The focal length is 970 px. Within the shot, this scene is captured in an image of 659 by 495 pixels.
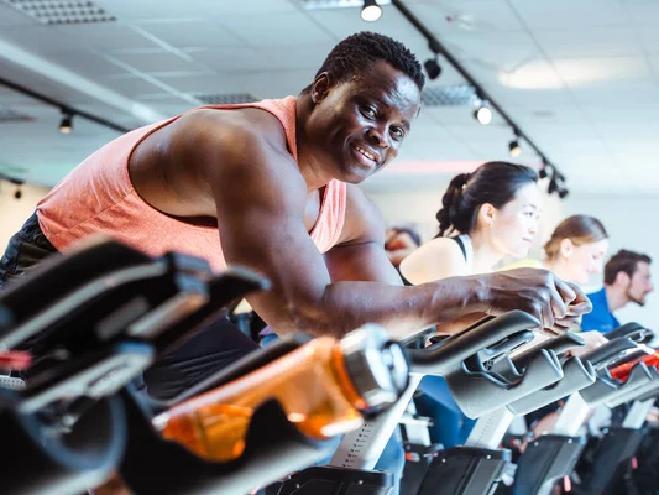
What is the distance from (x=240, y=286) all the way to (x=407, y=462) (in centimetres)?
225

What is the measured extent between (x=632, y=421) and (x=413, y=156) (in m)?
5.39

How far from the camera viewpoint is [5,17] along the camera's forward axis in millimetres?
6178

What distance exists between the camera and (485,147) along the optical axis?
9.08 meters

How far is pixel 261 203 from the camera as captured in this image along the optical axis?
51.3 inches

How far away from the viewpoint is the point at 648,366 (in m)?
2.59

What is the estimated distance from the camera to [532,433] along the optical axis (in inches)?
168

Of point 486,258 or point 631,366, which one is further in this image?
point 486,258

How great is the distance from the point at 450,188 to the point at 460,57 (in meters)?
2.92

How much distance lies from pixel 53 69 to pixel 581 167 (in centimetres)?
506

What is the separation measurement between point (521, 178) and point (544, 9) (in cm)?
211

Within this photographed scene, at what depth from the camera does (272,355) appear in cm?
83

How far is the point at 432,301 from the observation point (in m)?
1.28

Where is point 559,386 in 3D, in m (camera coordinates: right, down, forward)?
(0.43, 0.26, 1.84)

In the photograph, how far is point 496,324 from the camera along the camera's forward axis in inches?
46.7

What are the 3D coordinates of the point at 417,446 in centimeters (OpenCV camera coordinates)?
(26, 59, 289)

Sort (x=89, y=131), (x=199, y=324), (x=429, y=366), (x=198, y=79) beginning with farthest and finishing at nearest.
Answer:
(x=89, y=131), (x=198, y=79), (x=429, y=366), (x=199, y=324)

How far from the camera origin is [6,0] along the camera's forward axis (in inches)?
230

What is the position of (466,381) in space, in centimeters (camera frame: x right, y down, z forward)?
(20, 19, 140)

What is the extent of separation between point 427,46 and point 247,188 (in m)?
5.04

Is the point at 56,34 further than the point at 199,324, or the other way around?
the point at 56,34

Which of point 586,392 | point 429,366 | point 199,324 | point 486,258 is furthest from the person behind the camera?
point 486,258

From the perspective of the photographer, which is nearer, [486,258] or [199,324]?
[199,324]
